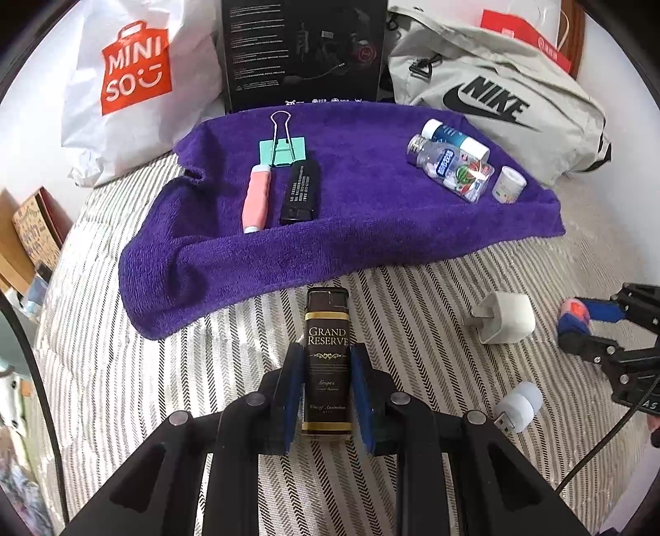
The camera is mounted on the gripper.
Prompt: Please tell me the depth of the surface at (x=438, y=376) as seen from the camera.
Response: Approximately 0.121 metres

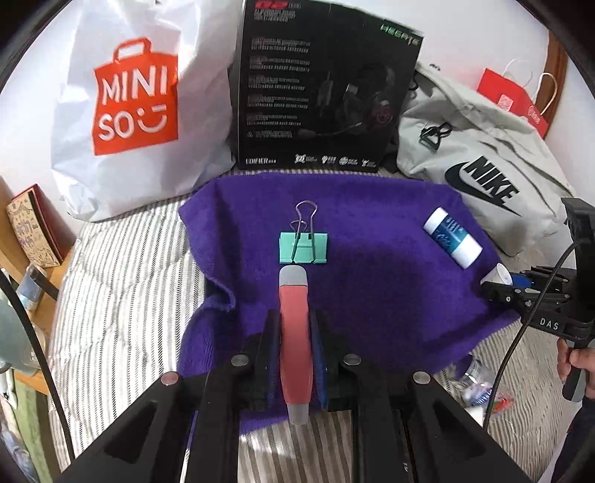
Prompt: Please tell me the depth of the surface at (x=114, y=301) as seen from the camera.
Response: Approximately 0.163 metres

